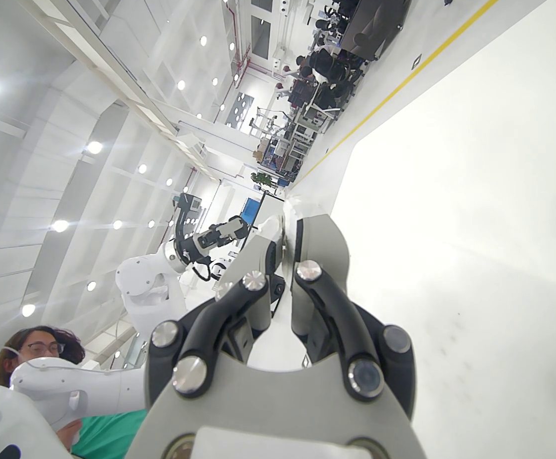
How far from the camera would you say the spot at pixel [336, 104] is?
Options: 2.532 meters | 9.861 meters | 1.283 meters | 4.997 meters
4.997 meters
How far from the camera would you say the spot at pixel [489, 88] is?
Options: 0.129 meters | 0.277 meters | 0.594 meters | 0.060 meters
0.277 meters
How far from the camera would you say the spot at pixel [478, 180] is?
Options: 0.118 meters | 0.258 meters
0.258 meters
How far from the camera would you say the spot at pixel [480, 163] is?
Options: 0.396 meters | 0.261 meters
0.261 meters
How far from the camera would you say the spot at pixel [71, 160] is?
Options: 3.182 meters | 1.501 meters
3.182 meters
How far from the camera would you say the spot at pixel [506, 214] is?
Options: 0.103 meters | 0.050 meters | 0.024 meters | 0.215 meters
0.215 meters
